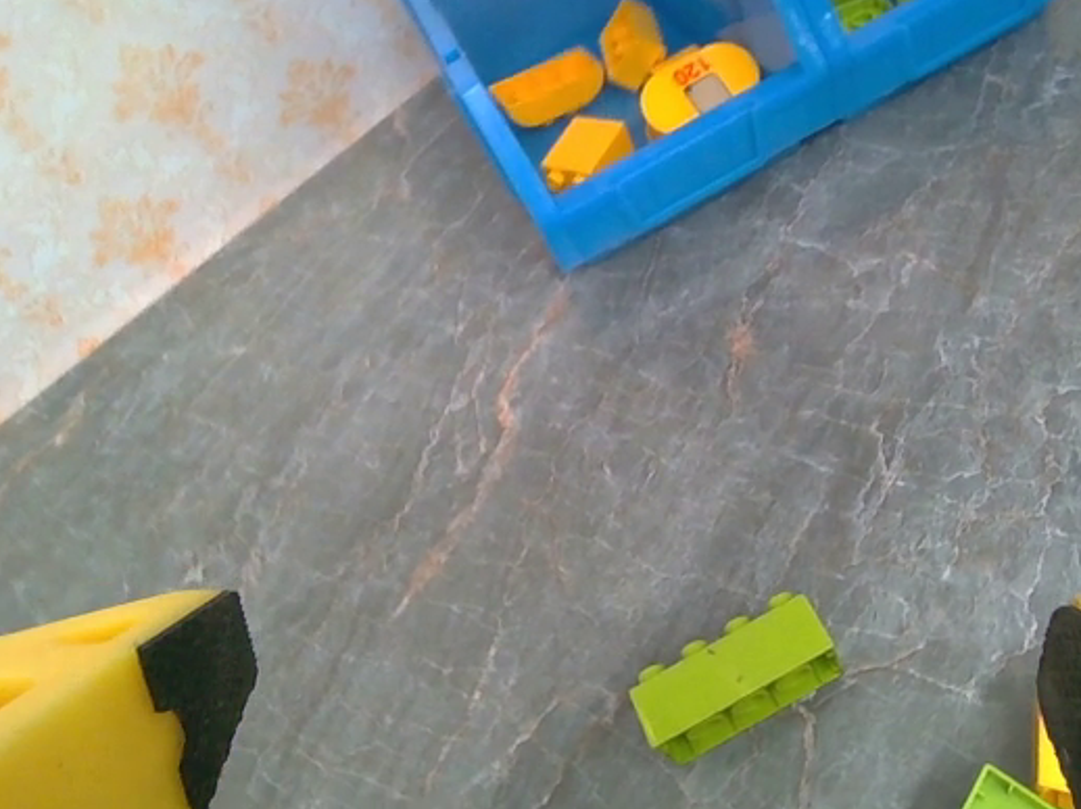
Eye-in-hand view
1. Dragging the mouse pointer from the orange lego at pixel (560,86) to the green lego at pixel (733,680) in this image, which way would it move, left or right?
right
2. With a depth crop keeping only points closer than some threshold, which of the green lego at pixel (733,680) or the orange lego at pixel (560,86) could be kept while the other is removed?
the green lego
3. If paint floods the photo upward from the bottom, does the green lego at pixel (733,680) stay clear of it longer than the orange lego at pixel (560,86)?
no
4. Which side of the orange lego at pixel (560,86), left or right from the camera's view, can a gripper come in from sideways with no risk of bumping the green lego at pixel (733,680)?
left
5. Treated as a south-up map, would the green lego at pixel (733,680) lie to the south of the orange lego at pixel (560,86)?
no
